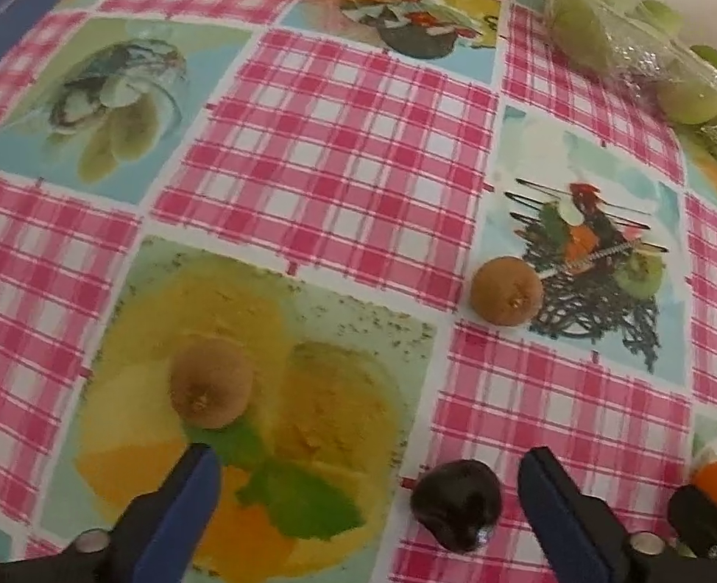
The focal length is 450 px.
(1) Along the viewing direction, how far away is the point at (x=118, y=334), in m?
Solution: About 0.141 m
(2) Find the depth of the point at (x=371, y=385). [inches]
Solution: About 5.8 in
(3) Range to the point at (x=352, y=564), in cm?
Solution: About 12.4 cm
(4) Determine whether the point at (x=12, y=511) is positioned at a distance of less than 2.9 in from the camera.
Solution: No
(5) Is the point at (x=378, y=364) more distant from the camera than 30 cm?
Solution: No
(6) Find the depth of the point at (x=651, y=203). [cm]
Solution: About 19.9 cm
